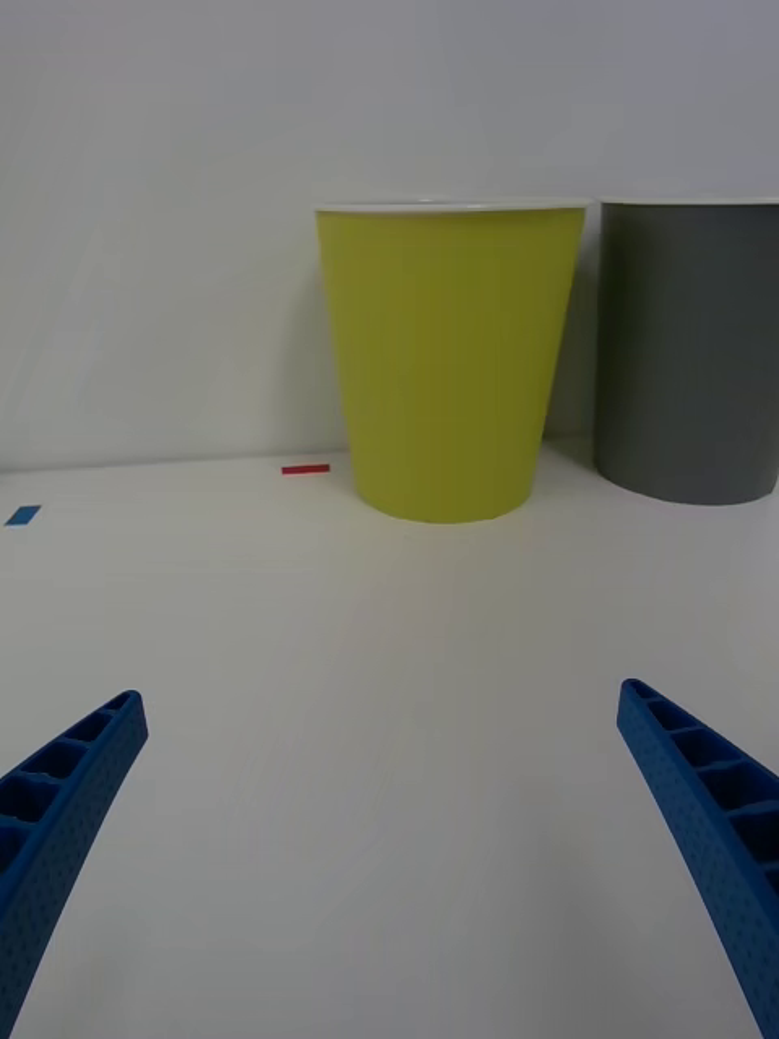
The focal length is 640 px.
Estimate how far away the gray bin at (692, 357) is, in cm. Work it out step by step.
Real span ≈ 22.6 cm
Edge pixels: (687, 203), (687, 500)
Span in pixels = 500 − 203 = 297 px
Distance = focal length × real span / span in pixels = 640 × 22.6 / 297 = 48.7 cm
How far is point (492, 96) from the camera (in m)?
0.528
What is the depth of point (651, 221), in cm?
44.6
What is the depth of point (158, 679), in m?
0.354
